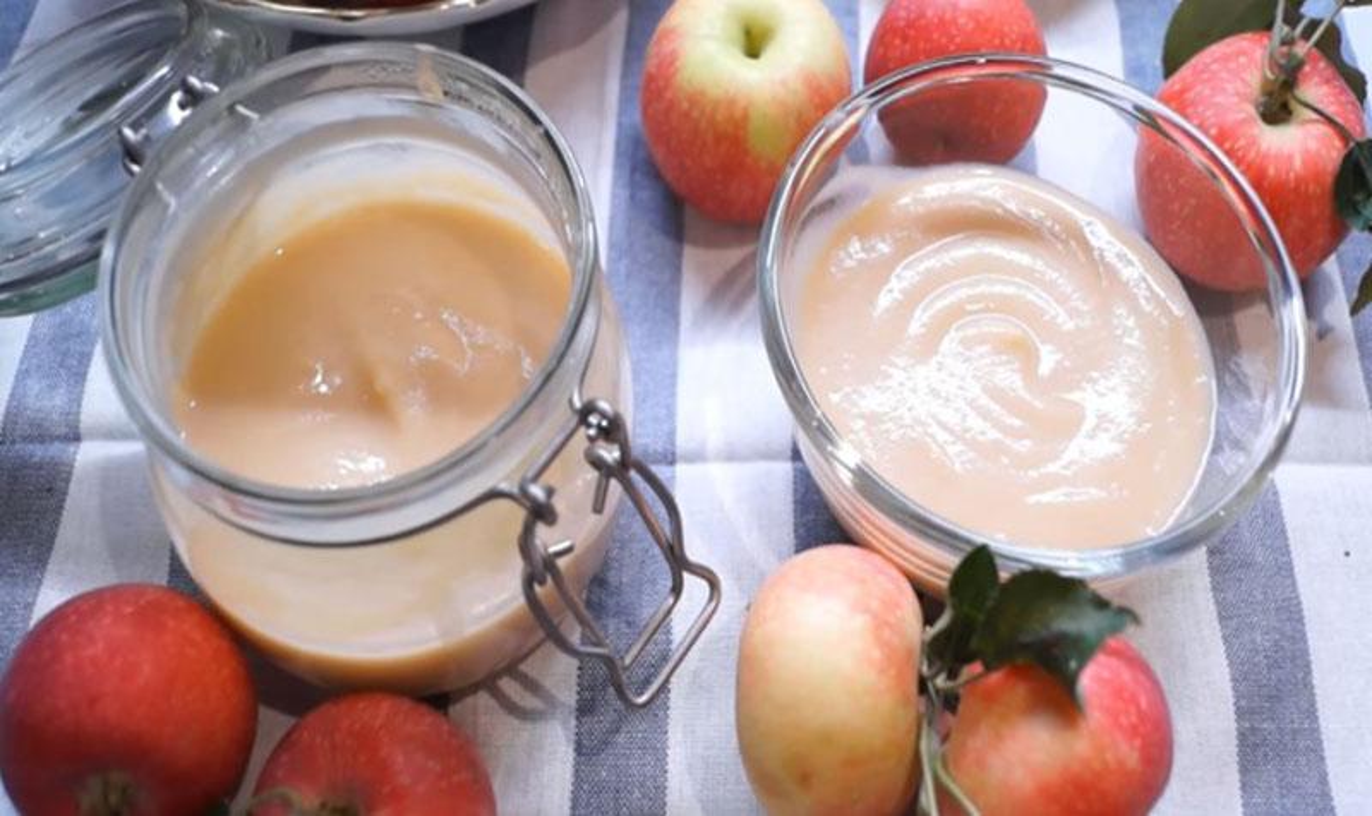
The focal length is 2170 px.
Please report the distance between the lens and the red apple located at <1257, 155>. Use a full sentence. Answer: Measured from the camera, the red apple located at <1257, 155> is 21.2 inches away.
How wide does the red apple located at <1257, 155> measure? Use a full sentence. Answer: The width of the red apple located at <1257, 155> is 2.5 inches.
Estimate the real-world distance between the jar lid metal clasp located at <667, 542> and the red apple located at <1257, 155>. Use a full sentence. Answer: The straight-line distance between the jar lid metal clasp located at <667, 542> and the red apple located at <1257, 155> is 7.2 inches.
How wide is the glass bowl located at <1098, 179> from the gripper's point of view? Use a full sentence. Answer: From the image, the width of the glass bowl located at <1098, 179> is estimated at 5.4 inches.
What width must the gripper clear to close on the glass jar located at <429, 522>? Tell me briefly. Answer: The glass jar located at <429, 522> measures 4.2 inches across.
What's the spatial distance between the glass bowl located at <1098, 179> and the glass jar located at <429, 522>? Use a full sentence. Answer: A string stretched from the glass bowl located at <1098, 179> to the glass jar located at <429, 522> would measure 8.6 inches.
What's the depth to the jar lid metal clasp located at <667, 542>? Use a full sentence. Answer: The jar lid metal clasp located at <667, 542> has a depth from the camera of 18.8 inches.
